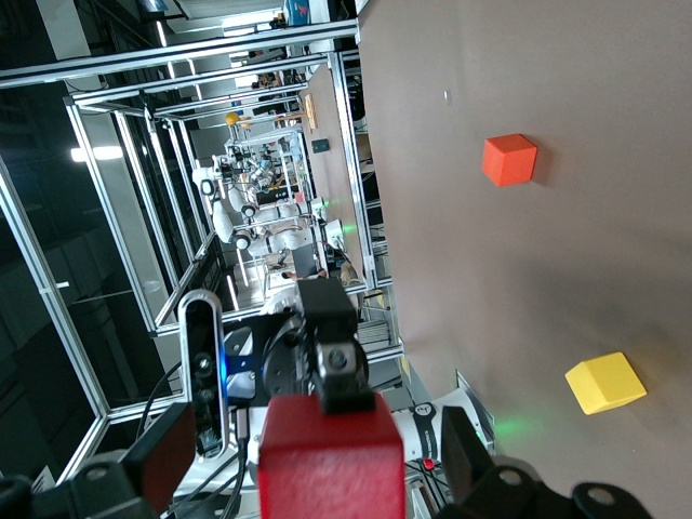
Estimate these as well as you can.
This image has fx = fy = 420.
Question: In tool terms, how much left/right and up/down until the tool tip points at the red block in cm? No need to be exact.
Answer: 0 to the right / 1 down

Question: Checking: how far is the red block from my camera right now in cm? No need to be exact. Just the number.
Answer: 15

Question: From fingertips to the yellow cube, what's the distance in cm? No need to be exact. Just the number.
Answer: 41

